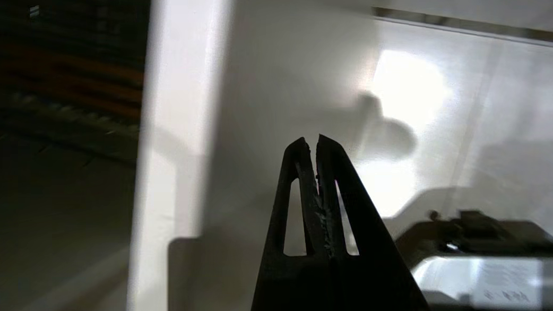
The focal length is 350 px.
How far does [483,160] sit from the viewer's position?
0.798 meters

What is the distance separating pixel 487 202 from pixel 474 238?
8.56 inches

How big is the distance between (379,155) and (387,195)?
0.354 feet

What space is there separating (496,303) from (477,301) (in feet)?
0.096

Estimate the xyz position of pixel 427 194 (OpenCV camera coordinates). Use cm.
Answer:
(38.4, 10.0, 85.9)

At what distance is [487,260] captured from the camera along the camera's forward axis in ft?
1.865

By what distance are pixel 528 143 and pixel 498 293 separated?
385 millimetres

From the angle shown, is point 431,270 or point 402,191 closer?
point 431,270

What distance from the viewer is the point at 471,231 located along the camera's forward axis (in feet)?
2.231

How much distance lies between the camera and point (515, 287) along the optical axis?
55.0 cm

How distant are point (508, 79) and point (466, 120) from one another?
121 mm

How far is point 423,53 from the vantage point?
2.630 feet

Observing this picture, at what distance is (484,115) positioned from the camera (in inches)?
30.77

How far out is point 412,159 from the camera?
0.854 metres

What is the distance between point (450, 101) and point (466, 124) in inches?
2.66

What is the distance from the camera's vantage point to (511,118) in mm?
762

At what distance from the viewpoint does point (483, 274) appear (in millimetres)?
570

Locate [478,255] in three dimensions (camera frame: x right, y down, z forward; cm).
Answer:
(35.6, 17.5, 58.4)

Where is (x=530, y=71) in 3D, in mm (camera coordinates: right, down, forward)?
(556, -184, 733)
